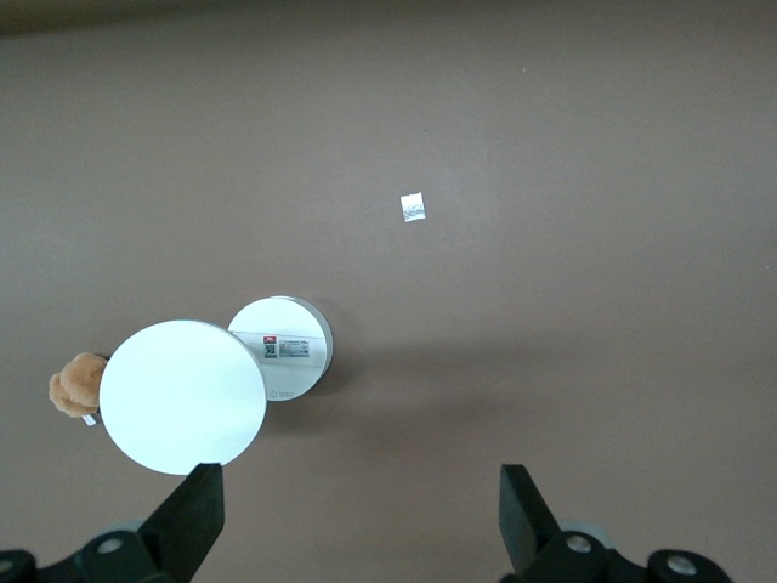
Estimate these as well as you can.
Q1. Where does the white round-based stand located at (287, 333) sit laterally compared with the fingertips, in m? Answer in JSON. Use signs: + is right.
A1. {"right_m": -0.109}

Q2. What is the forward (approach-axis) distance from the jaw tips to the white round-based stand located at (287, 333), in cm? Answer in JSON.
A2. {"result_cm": 36.6}

